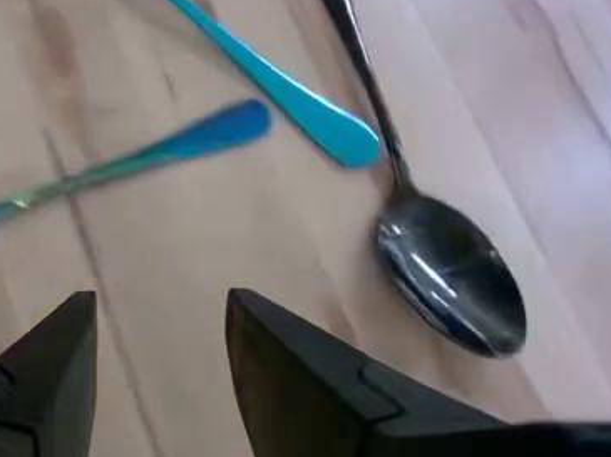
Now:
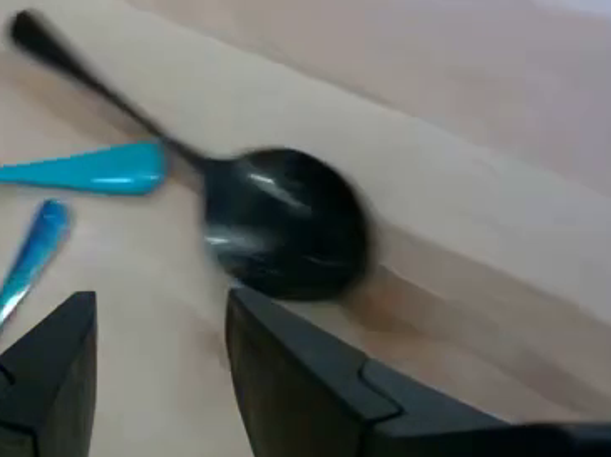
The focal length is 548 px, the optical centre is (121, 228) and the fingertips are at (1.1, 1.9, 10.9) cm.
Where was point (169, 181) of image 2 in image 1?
[366, 171]
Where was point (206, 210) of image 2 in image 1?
[382, 213]
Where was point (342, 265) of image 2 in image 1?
[505, 333]
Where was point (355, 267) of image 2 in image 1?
[518, 339]
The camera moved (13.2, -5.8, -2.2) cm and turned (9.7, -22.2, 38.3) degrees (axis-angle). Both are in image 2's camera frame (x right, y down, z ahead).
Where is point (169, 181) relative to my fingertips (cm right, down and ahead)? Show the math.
In image 1: (366, 171)
Lens distortion: small
Without the rotation = (366, 171) rotated by (-9.7, 22.2, -38.3) degrees = (569, 3)
Shift in x = 569 - 169 = 400 px
Pixels from centre = 569 - 121 = 448 px
Depth = (focal length * move right - pixels from centre * move ahead) / shift = (548 * 13.2 - 448 * (-2.2)) / 400 = (7233.6 - (-985.6)) / 400 = 8219.2 / 400 = 20.5 cm
Right of the camera = (x - centre x) * depth / focal length = (169 - 121) * 20.5 / 548 = 1.8 cm
Down from the camera = (y - centre y) * depth / focal length = (181 - 228) * 20.5 / 548 = -1.8 cm
Offset = (right, down, depth) - fingertips = (1.8, -1.8, 20.5) - (1.1, 1.9, 10.9) = (0.7, -3.7, 9.6) cm
Between the fingers? no
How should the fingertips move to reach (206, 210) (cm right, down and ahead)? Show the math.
In image 1: (382, 213)
Lens distortion: small
Without the rotation = (382, 213) rotated by (-9.7, 22.2, -38.3) degrees = (631, 23)
Shift in x = 631 - 206 = 425 px
Pixels from centre = 631 - 121 = 510 px
Depth = (focal length * move right - pixels from centre * move ahead) / shift = (548 * 13.2 - 510 * (-2.2)) / 425 = (7233.6 - (-1122)) / 425 = 8355.6 / 425 = 19.7 cm
Right of the camera = (x - centre x) * depth / focal length = (206 - 121) * 19.7 / 548 = 3.1 cm
Down from the camera = (y - centre y) * depth / focal length = (210 - 228) * 19.7 / 548 = -0.6 cm
Offset = (right, down, depth) - fingertips = (3.1, -0.6, 19.7) - (1.1, 1.9, 10.9) = (2.0, -2.5, 8.8) cm
Between the fingers? no
